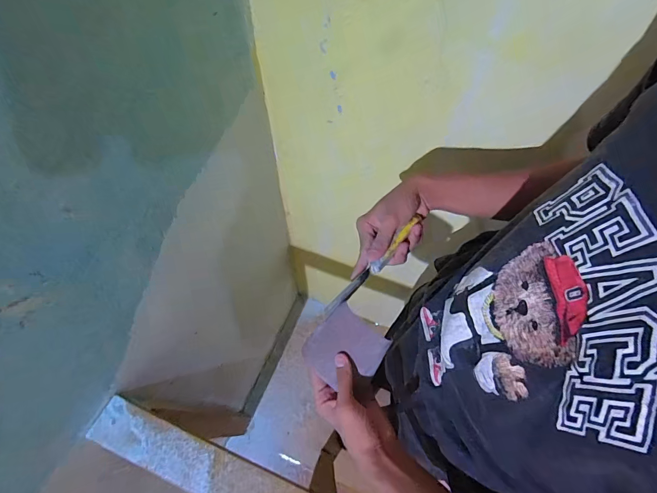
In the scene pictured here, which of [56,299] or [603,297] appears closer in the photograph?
[603,297]

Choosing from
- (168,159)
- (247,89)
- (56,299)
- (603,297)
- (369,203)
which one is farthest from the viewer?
(369,203)

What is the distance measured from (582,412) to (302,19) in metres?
0.533

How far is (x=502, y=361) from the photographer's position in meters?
0.291

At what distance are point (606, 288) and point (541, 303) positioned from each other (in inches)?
2.25

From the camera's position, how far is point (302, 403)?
1.375 m

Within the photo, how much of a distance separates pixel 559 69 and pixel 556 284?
12.28 inches

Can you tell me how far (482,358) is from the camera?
318 millimetres

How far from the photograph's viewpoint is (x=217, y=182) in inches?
31.62

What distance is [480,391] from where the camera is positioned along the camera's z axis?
32.0 cm

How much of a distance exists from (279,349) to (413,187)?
3.648ft

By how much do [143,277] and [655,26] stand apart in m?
0.670

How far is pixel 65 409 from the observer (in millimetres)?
466

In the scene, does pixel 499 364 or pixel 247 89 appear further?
pixel 247 89

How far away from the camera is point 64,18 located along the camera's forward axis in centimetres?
35.3

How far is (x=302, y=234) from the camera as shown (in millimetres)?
1015

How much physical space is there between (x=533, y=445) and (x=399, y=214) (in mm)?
283

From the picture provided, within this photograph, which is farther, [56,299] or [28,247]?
[56,299]

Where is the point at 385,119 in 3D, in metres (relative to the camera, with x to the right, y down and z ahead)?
(0.095, -0.211, 0.583)

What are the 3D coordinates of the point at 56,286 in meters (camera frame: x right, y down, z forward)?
(-0.288, 0.042, 0.372)

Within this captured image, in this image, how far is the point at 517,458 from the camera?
0.298 meters

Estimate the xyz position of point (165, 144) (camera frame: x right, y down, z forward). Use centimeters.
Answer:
(-22.6, -14.2, 48.9)

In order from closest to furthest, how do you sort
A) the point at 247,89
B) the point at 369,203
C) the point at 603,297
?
the point at 603,297
the point at 247,89
the point at 369,203
